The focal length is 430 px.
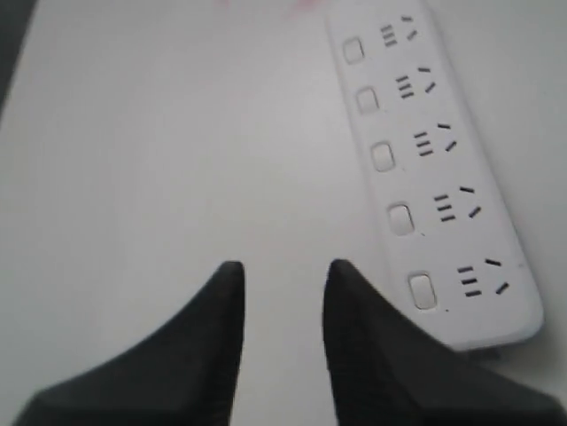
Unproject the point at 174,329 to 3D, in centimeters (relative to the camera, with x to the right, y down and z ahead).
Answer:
(-2.0, 2.5, 8.0)

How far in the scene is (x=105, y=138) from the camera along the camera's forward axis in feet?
1.499

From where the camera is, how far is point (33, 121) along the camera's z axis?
1.726 feet

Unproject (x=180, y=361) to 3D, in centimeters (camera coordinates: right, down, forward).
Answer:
(-1.6, 2.6, 6.8)

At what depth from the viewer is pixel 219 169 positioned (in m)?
0.377

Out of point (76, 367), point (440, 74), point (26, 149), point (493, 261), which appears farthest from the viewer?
point (26, 149)

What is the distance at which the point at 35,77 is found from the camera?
55.4cm

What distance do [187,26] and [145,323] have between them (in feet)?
0.972

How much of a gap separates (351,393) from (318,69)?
31.0 centimetres

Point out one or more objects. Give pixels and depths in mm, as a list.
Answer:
- power strip [443, 177]: 254 mm

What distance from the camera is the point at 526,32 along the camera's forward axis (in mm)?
294

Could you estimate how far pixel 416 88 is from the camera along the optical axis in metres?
0.279

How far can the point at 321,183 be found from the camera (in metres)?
0.328

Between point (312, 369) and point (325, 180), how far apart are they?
132mm

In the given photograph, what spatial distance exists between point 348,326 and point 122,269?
0.342m

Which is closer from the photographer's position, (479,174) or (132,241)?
(479,174)

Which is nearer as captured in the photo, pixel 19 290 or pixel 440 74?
pixel 440 74

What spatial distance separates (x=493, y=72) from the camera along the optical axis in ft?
0.965
